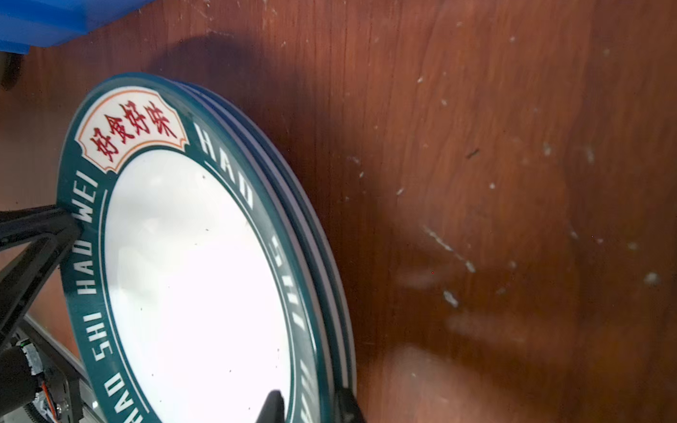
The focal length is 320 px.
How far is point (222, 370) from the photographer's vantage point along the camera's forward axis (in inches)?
5.97

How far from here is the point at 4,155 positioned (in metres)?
0.33

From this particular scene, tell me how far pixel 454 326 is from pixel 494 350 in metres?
0.01

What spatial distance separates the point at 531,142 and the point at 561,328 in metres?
0.05

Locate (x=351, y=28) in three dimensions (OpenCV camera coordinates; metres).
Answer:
(0.004, -0.058, 0.112)

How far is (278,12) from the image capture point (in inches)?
4.96

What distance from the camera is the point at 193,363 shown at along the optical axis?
0.16 metres

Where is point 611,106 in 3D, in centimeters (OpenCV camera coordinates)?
(6.4, -2.3, 8.4)

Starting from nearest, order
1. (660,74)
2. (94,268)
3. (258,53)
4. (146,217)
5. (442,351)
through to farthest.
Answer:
(660,74) < (442,351) < (258,53) < (146,217) < (94,268)

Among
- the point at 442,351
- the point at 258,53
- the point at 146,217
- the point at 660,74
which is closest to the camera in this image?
the point at 660,74

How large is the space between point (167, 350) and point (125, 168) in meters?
0.10

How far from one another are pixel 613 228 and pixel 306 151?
94 millimetres

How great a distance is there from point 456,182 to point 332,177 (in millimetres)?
44

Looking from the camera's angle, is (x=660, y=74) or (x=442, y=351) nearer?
(x=660, y=74)

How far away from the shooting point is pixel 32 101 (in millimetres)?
265

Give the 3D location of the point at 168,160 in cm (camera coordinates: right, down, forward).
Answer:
(-7.7, -2.1, 14.0)

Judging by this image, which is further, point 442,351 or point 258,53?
point 258,53

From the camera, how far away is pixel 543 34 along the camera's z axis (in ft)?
0.29

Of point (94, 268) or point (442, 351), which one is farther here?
point (94, 268)

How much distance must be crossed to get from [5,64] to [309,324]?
379 mm

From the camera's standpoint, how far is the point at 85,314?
190 mm

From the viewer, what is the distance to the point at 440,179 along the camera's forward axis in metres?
0.10

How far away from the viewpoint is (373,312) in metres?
0.12
